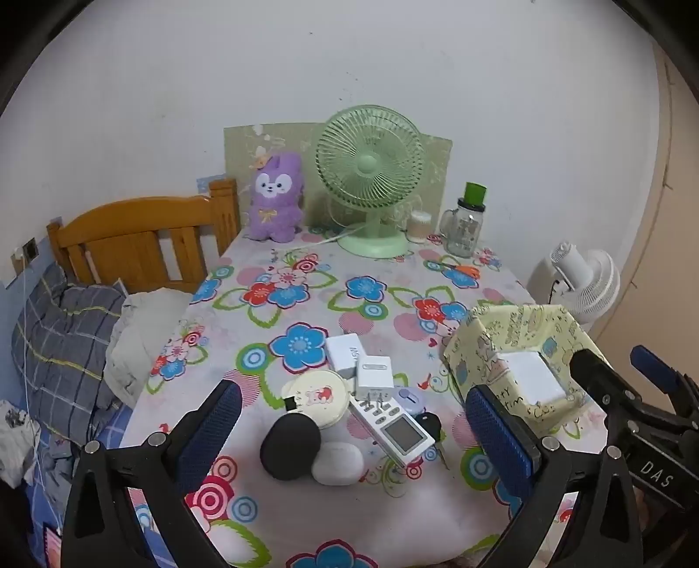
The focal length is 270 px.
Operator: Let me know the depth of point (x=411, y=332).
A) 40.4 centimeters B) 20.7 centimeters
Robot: A
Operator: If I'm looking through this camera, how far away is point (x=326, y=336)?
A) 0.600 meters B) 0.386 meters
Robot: B
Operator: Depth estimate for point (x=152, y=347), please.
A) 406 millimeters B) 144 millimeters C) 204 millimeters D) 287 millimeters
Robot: A
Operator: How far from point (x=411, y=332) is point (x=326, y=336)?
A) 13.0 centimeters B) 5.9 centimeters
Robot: A
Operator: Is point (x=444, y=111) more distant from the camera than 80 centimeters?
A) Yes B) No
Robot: B
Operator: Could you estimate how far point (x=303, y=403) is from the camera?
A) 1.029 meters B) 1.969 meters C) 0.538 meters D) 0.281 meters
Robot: D
